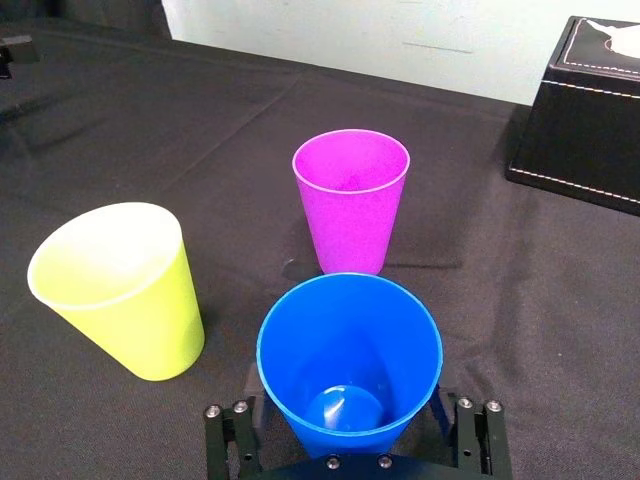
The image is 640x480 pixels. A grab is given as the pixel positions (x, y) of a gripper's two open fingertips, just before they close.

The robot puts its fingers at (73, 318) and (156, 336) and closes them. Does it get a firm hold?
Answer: No

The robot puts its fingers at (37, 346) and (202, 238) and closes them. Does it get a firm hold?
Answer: Yes

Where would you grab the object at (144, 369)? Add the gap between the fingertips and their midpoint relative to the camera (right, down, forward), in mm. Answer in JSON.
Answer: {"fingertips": [[38, 340], [211, 249]], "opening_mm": 85, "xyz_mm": [-93, 22, 190]}

